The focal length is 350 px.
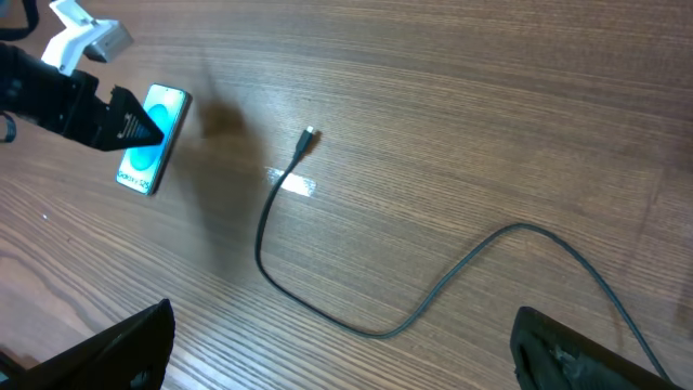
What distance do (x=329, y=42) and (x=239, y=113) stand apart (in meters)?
0.138

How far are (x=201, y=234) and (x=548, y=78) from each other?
40.6 centimetres

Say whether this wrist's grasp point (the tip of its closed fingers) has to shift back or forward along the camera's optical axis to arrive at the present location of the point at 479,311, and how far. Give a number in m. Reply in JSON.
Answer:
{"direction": "forward", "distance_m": 0.217}

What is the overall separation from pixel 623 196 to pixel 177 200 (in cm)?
47.0

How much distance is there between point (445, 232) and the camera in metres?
0.332

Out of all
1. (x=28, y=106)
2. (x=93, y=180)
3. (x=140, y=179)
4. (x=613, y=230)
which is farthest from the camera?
(x=93, y=180)

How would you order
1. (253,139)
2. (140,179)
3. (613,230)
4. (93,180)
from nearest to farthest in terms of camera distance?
1. (613,230)
2. (253,139)
3. (140,179)
4. (93,180)

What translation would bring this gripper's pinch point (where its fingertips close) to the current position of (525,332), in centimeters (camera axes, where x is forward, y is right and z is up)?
(-0.7, 4.7, 0.0)

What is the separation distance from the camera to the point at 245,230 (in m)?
0.403

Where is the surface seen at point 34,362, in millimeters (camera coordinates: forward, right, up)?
(482, -427, -233)

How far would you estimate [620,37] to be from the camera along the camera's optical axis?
12.25 inches

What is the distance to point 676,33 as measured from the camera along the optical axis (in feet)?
0.979

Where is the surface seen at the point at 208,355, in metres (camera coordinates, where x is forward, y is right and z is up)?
(0.393, -0.151, -0.182)

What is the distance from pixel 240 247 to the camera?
0.402 m

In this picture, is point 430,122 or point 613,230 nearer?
point 613,230

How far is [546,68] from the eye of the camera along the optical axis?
0.327 m

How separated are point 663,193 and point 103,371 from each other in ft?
1.234

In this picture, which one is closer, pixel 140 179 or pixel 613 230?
pixel 613 230

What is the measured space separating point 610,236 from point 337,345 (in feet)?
0.858

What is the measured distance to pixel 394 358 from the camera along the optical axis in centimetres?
32.8

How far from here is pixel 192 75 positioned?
471mm

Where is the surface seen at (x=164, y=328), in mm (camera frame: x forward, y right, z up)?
(90, -46, -35)

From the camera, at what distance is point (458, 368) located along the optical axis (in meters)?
0.309

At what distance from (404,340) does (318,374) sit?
0.310 ft

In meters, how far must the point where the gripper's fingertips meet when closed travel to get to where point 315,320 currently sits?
0.282

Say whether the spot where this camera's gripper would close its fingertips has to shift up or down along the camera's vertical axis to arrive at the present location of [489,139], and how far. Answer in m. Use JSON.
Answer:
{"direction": "up", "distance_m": 0.087}

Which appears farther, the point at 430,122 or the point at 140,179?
the point at 140,179
